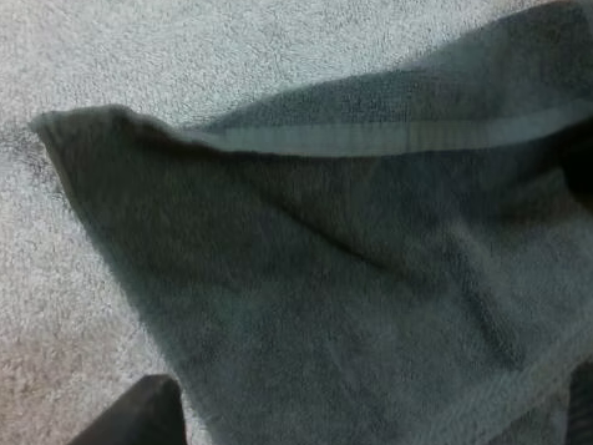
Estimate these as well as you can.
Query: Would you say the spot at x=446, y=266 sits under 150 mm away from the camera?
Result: No
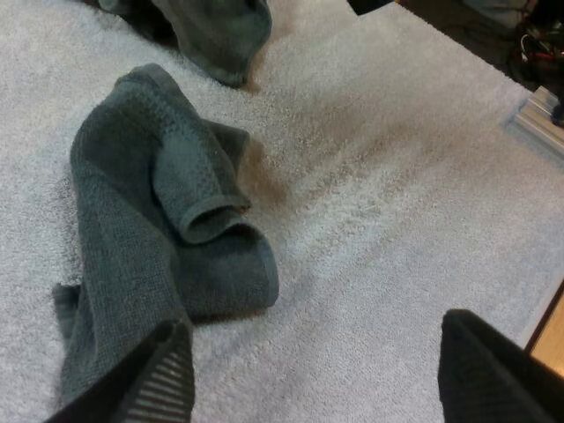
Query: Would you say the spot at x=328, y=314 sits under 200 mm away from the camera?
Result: No
